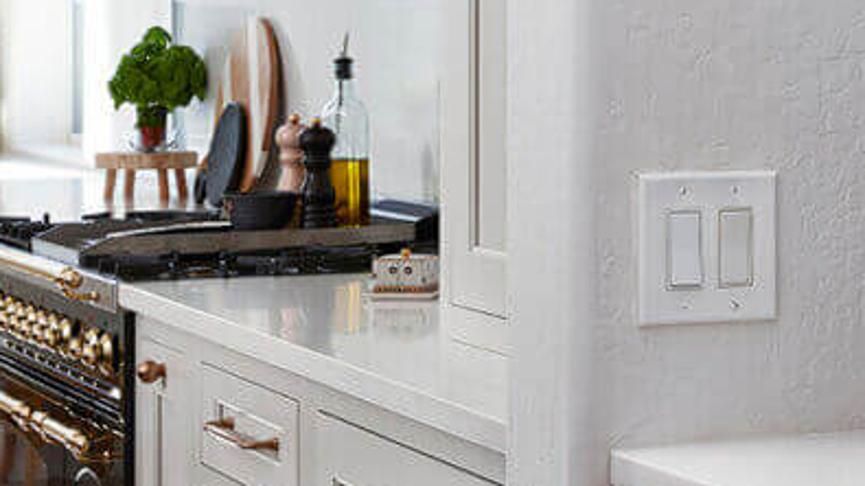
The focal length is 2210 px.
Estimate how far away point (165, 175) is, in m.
4.680
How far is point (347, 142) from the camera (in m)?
3.916
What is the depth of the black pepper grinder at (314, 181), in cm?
374.8
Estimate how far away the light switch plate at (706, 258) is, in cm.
174.2
